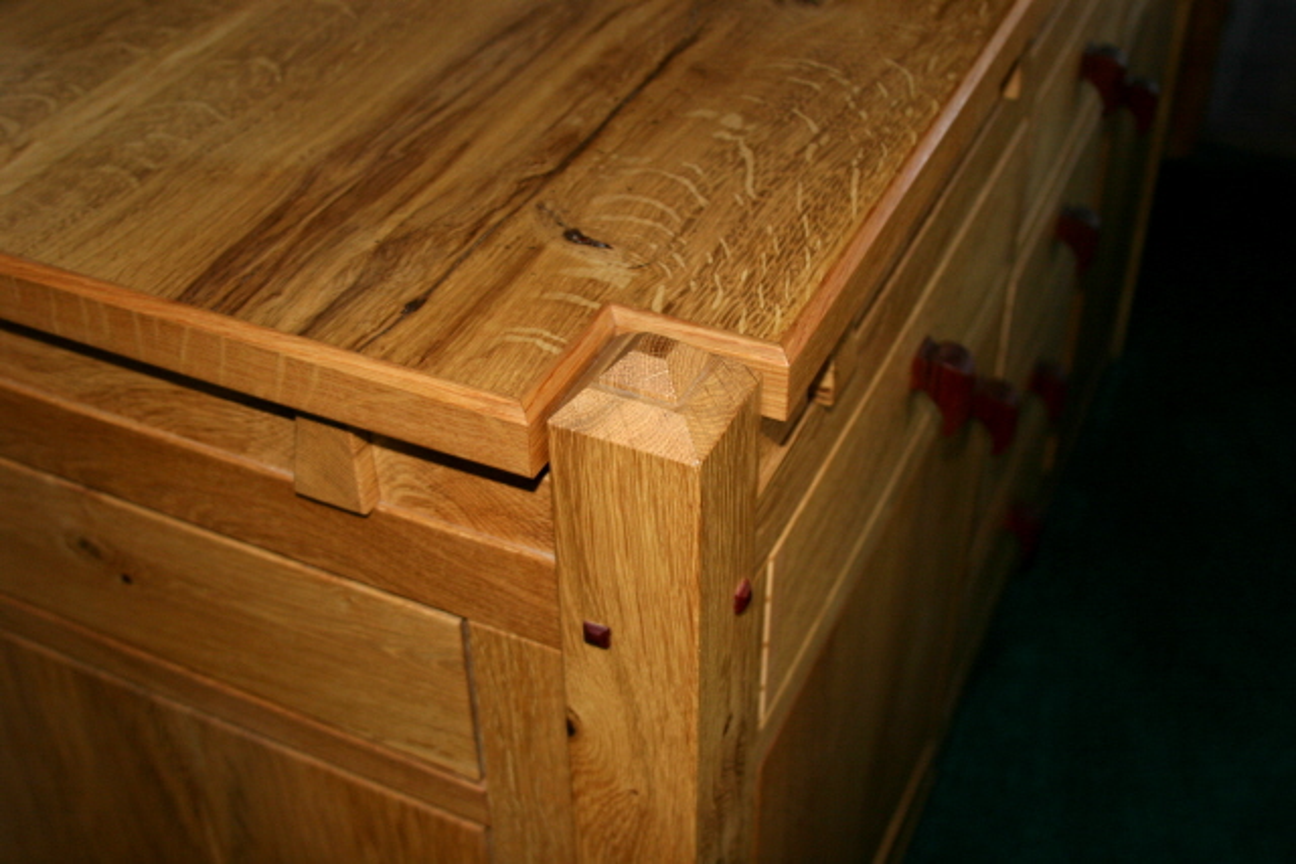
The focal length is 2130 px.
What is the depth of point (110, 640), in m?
0.94
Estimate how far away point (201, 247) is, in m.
0.81
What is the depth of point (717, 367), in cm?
74.5
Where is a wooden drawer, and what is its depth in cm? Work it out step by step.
Pixel: (887, 421)
Edge pixels: (762, 709), (1017, 138)
Size in the image = sqrt((1017 - 762)**2 + (709 - 138)**2) = 625 px
True size ~ 28.0 cm
Distance from the camera = focal length * true size / size in the image = 2130 * 28.0 / 625 = 95.4 cm
